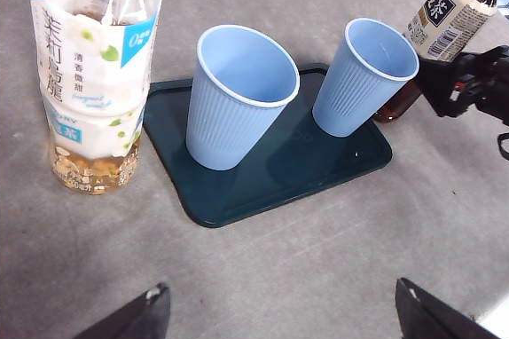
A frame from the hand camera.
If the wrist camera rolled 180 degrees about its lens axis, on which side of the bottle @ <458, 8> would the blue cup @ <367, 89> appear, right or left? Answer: right
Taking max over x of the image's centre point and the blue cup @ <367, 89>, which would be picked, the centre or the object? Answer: the object
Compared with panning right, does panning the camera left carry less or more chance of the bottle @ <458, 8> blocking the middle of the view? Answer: less
